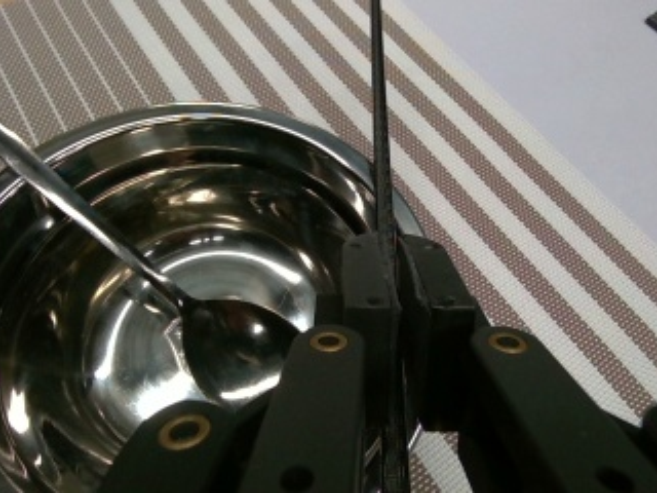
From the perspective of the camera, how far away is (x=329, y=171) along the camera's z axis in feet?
0.49

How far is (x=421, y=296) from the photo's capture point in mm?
80

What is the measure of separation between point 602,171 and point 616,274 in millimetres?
59

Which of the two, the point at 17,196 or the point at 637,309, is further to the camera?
the point at 637,309

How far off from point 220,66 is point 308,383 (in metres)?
0.21

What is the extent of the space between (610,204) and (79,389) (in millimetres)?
236

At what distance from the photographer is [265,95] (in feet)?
0.74

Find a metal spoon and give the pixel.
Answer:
(48, 190)

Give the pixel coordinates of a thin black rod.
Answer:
(378, 124)

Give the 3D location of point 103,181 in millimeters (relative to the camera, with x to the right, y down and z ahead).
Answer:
(-73, -21, 149)

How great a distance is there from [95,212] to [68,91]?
11.3 centimetres

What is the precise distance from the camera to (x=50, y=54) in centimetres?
23.0

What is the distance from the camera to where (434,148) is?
21.8 cm

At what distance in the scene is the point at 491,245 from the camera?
19.4cm

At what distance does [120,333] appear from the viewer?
0.16 metres

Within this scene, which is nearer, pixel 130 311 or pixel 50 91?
pixel 130 311

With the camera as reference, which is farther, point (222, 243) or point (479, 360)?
point (222, 243)

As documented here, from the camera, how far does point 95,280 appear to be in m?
0.16

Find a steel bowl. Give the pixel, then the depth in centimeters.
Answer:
[255, 212], 17.0 centimeters

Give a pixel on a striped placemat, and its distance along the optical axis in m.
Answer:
(534, 235), 0.198 m

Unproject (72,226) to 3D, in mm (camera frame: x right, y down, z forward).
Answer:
(-82, -6, 146)
